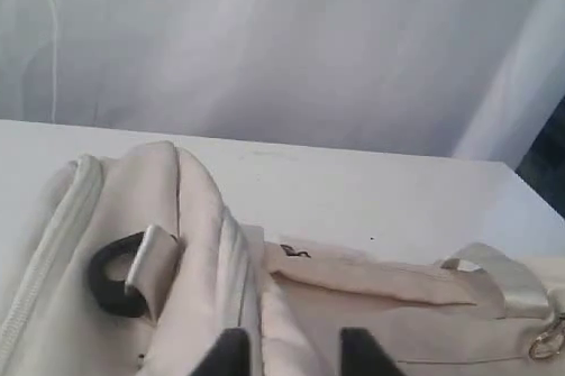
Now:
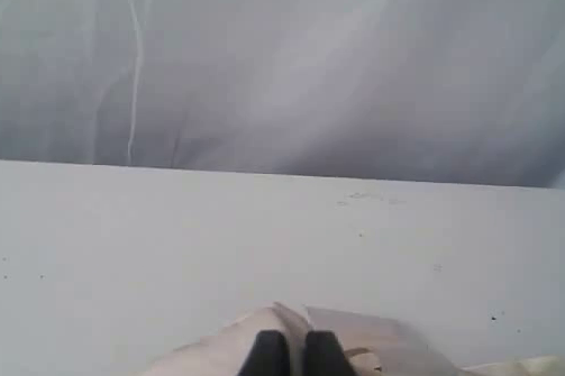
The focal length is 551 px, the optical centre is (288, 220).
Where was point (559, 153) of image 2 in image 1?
[437, 124]
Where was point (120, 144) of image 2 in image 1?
[45, 111]
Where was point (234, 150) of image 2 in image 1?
[147, 119]
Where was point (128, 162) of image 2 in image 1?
[53, 129]
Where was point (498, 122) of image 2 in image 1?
[376, 94]
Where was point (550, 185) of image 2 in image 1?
[437, 157]
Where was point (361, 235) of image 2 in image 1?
[259, 180]
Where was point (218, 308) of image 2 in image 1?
hidden
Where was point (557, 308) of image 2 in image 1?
[430, 233]
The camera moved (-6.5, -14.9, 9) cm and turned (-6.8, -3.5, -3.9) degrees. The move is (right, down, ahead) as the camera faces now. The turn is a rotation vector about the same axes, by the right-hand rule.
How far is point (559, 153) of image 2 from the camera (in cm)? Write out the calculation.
Match in image 1: (437, 124)
Lens distortion: small
Without the rotation = (437, 124) rotated by (6.8, 3.5, 3.9) degrees = (487, 65)
Shift in y = 65 − 153 = -88 px
Pixels from centre = 65 − 220 = -155 px
Depth = (focal length × move down − pixels from centre × move ahead) ÷ shift = (551 × (-14.9) − (-155) × 9) ÷ (-88) = (-8209.9 − (-1395)) ÷ (-88) = -6814.9 ÷ (-88) = 77.4 cm
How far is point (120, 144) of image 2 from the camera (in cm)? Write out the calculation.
Match in image 1: (45, 111)
Lens distortion: small
Without the rotation = (45, 111) rotated by (6.8, 3.5, 3.9) degrees = (87, 29)
Shift in y = 29 − 144 = -115 px
Pixels from centre = 29 − 220 = -191 px
Depth = (focal length × move down − pixels from centre × move ahead) ÷ shift = (551 × (-14.9) − (-191) × 9) ÷ (-115) = (-8209.9 − (-1719)) ÷ (-115) = -6490.9 ÷ (-115) = 56.4 cm
